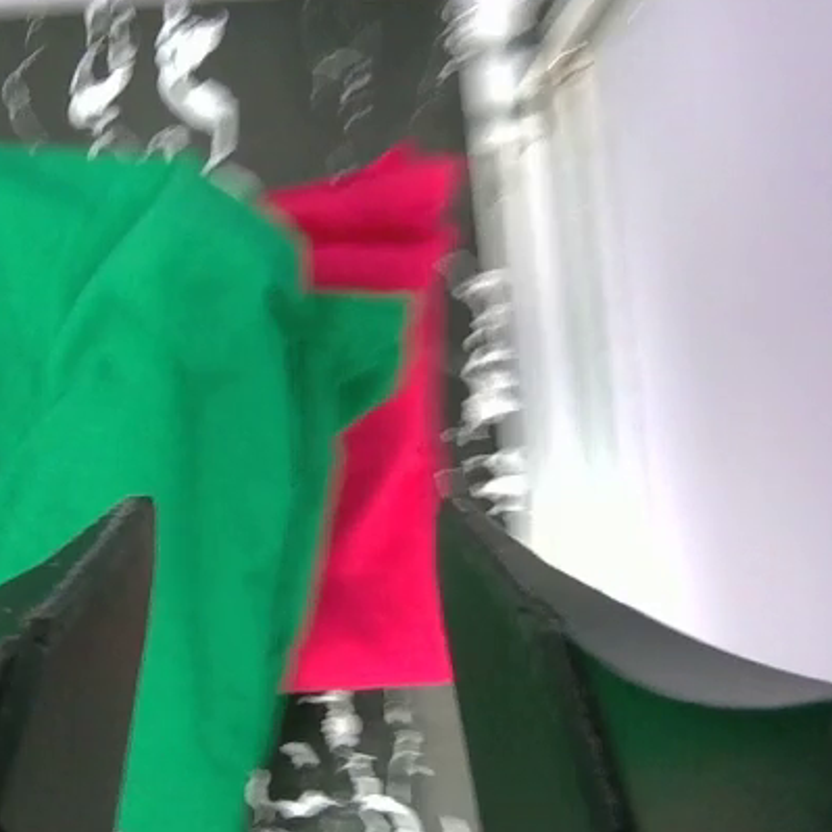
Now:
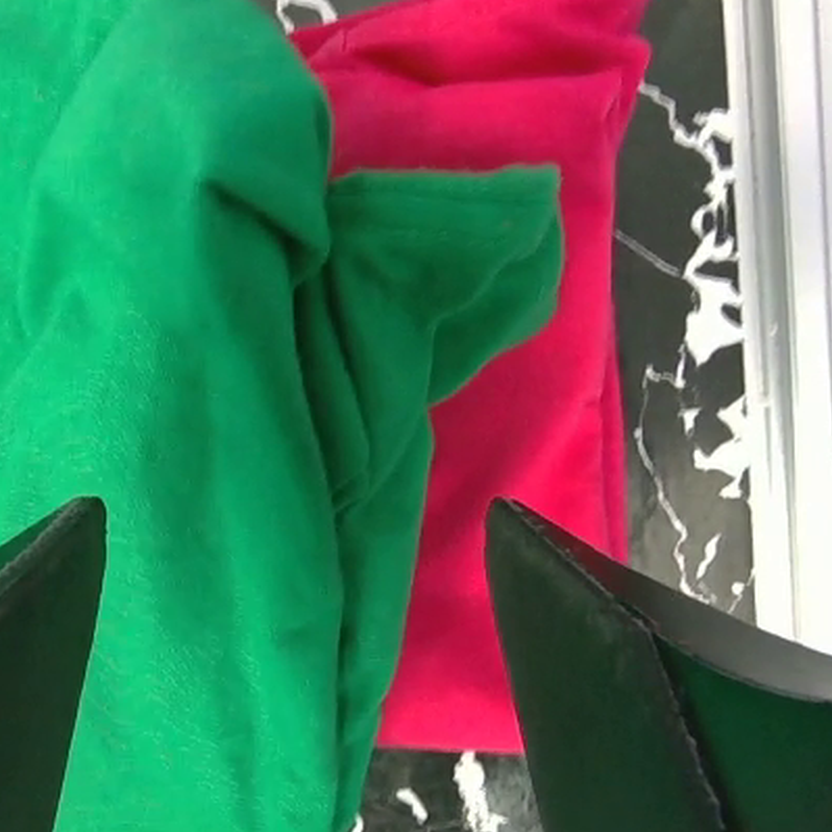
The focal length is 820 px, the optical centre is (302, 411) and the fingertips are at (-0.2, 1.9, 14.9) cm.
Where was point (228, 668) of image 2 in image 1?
[197, 620]
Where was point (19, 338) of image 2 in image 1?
[38, 391]
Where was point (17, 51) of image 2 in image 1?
[64, 198]
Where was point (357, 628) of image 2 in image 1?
[291, 583]
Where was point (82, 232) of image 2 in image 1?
[124, 316]
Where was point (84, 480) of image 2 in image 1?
[107, 488]
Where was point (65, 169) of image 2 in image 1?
[130, 273]
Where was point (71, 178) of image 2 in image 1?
[137, 278]
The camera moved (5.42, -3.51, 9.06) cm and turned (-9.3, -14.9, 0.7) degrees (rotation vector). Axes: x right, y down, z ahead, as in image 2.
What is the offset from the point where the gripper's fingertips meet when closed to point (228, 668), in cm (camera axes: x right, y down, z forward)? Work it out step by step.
Match in image 1: (197, 620)
Lens distortion: small
With the camera's turn undone = (197, 620) rotated by (9.3, 14.9, -0.7) degrees = (414, 482)
Parallax in x = 414 - 228 = 186 px
Pixels from centre = 414 - 302 = 112 px
Depth = (focal length * move right - pixels from centre * move ahead) / parallax = (820 * 5.42 - 112 * 9.06) / 186 = (4444.4 - 1014.72) / 186 = 3429.68 / 186 = 18.4 cm
Right of the camera = (x - centre x) * depth / focal length = (228 - 302) * 18.4 / 820 = -1.7 cm
Down from the camera = (y - centre y) * depth / focal length = (668 - 411) * 18.4 / 820 = 5.8 cm
From the fingertips = (right, down, depth) - fingertips = (-1.7, 5.8, 18.4) - (-0.2, 1.9, 14.9) = (-1.5, 3.9, 3.5) cm
Between the fingers? no
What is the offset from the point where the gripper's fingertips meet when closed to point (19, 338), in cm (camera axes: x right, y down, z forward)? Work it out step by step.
Match in image 1: (38, 391)
Lens distortion: small
With the camera's turn undone = (38, 391) rotated by (9.3, 14.9, -0.7) degrees = (257, 261)
Parallax in x = 257 - 19 = 238 px
Pixels from centre = 257 - 302 = -45 px
Depth = (focal length * move right - pixels from centre * move ahead) / parallax = (820 * 5.42 - (-45) * 9.06) / 238 = (4444.4 - (-407.7)) / 238 = 4852.1 / 238 = 20.4 cm
Right of the camera = (x - centre x) * depth / focal length = (19 - 302) * 20.4 / 820 = -7.0 cm
Down from the camera = (y - centre y) * depth / focal length = (338 - 411) * 20.4 / 820 = -1.8 cm
From the fingertips = (right, down, depth) - fingertips = (-7.0, -1.8, 20.4) - (-0.2, 1.9, 14.9) = (-6.8, -3.7, 5.5) cm
Between the fingers? no
